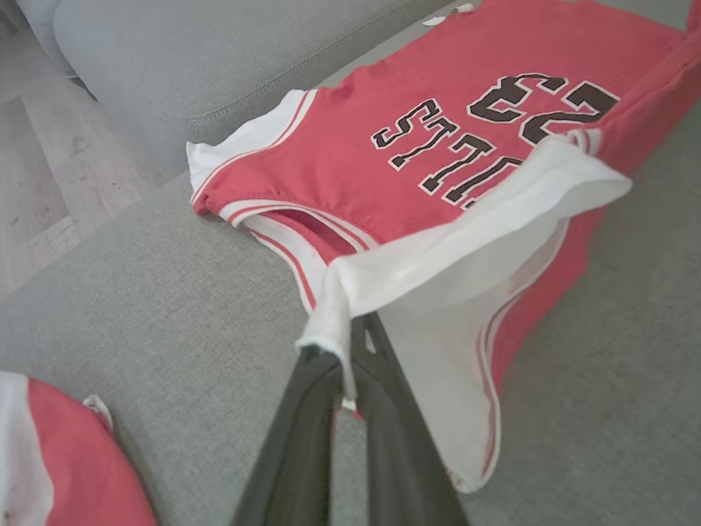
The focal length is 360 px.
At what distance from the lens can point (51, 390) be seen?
176 millimetres

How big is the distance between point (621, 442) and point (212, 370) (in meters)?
0.200

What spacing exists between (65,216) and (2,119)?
3.270ft

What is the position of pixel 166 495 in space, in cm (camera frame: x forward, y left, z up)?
(15.9, 8.7, -11.0)

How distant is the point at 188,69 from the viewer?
51.3 centimetres

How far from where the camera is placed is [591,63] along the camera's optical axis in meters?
0.289

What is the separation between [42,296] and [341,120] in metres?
0.279

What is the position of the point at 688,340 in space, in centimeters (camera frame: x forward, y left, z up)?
(16.7, -16.4, -3.8)

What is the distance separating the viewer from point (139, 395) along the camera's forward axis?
0.192 metres

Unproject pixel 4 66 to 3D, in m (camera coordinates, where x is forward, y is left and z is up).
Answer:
(1.927, 1.961, 1.124)

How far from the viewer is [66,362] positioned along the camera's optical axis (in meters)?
0.215

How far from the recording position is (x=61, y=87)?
153.6 centimetres

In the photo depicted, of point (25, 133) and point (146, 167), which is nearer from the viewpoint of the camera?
point (146, 167)

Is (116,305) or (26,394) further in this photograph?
(116,305)

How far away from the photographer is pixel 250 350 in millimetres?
196

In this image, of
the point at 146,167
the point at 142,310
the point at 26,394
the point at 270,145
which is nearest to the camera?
the point at 26,394

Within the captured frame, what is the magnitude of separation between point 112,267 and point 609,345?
1.055 feet

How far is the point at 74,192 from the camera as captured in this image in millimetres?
1026

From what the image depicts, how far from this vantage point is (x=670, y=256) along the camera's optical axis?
19.1cm

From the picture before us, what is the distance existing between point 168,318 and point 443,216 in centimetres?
18.2

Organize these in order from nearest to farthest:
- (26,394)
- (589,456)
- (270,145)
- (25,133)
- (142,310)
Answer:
(589,456) < (26,394) < (142,310) < (270,145) < (25,133)

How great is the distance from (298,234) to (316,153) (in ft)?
0.305

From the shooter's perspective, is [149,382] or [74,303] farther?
[74,303]
